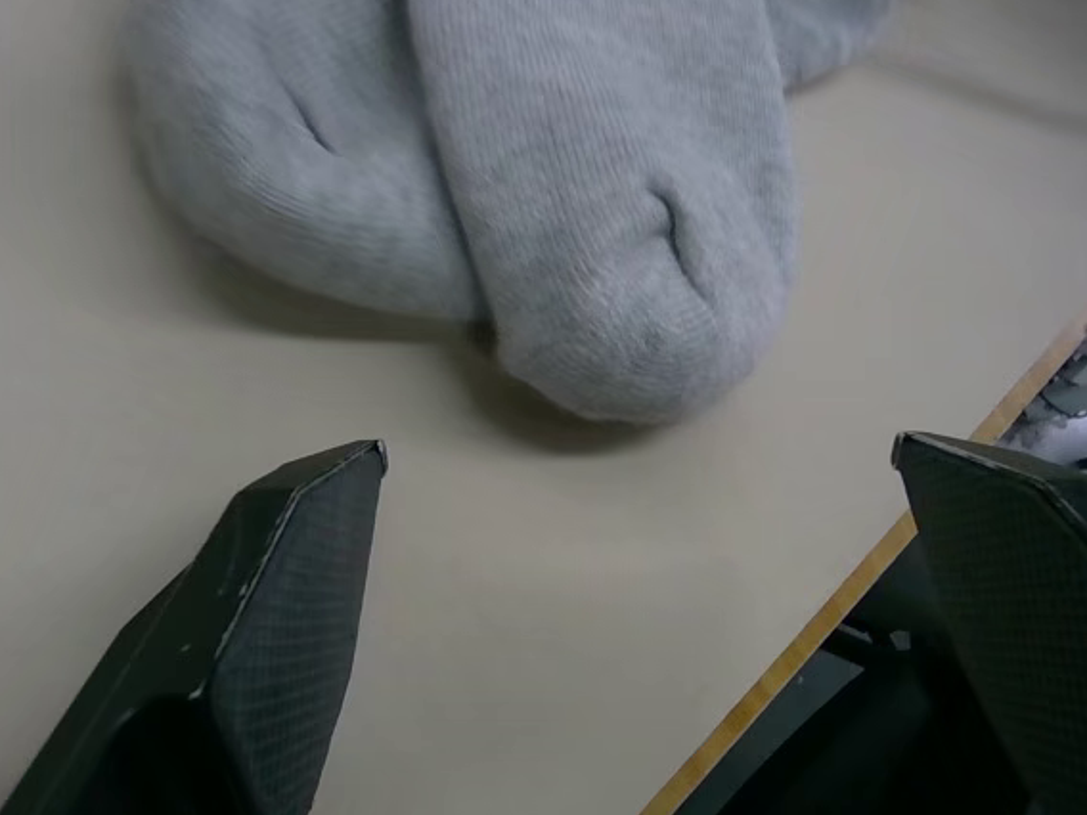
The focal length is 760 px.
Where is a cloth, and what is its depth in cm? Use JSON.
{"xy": [523, 134], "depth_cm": 10.4}
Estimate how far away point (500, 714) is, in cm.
10.4
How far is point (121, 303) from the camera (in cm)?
9.7
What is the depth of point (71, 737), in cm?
5.6
